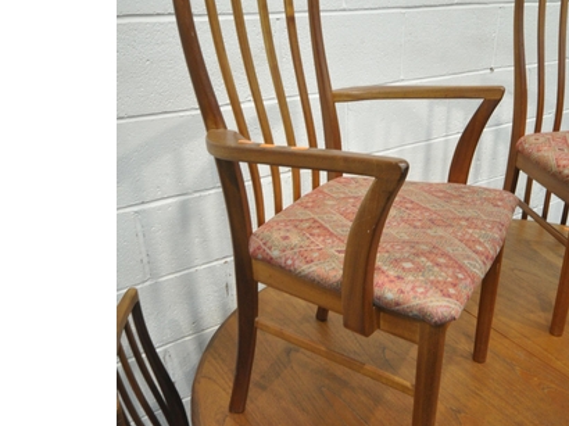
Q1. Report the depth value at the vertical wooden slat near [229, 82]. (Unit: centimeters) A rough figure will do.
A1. It's 133 cm away.

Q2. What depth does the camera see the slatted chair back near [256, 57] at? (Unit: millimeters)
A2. Maybe 1629 mm.

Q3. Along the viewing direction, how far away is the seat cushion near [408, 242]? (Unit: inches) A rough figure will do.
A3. 50 in from the camera.

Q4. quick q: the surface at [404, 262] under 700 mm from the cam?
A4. no

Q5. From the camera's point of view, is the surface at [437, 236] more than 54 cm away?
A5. yes

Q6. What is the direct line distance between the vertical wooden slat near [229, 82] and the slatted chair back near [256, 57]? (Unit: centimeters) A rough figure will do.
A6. Just about 32 cm.

